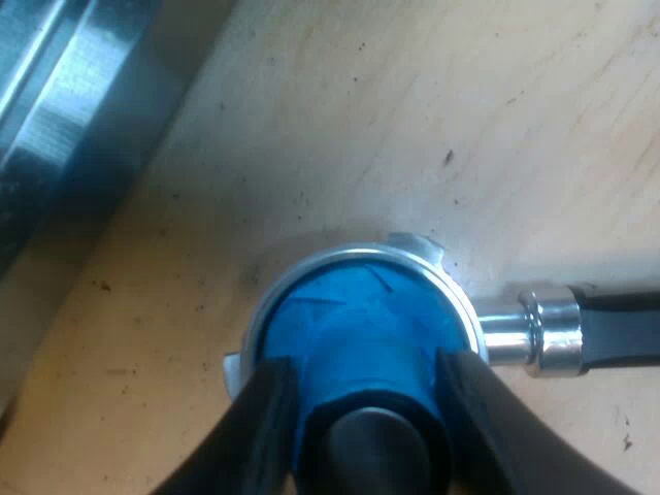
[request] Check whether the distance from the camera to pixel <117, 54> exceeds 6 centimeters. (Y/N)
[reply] Y.
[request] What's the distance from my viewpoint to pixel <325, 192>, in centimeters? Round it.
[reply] 18
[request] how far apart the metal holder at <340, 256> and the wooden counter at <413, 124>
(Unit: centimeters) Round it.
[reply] 6
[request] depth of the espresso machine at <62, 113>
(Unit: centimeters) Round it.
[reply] 13
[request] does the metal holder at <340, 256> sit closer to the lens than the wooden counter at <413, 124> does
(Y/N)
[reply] Y.
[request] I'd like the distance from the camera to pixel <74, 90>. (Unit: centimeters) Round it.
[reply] 13
